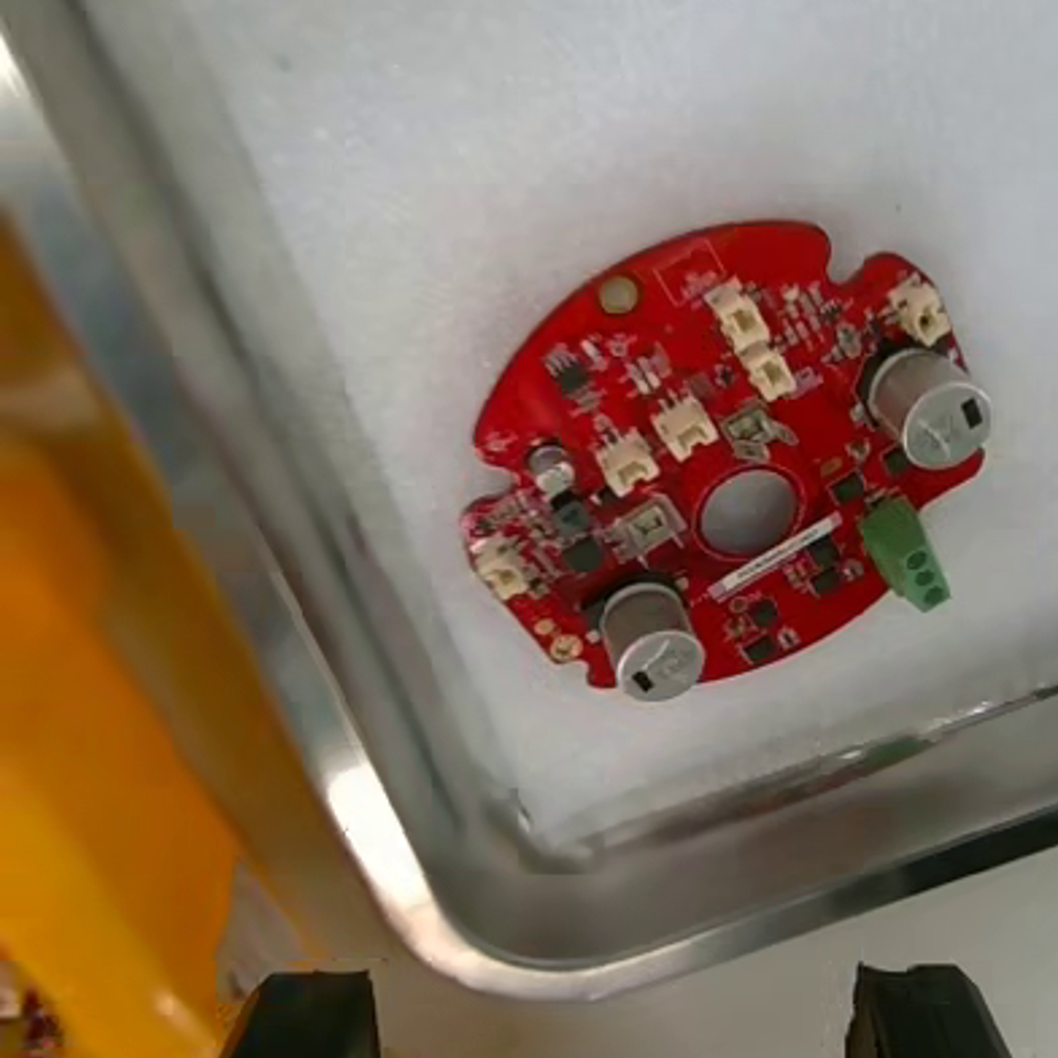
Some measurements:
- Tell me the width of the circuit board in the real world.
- 0.088 m
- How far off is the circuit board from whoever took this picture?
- 0.176 m
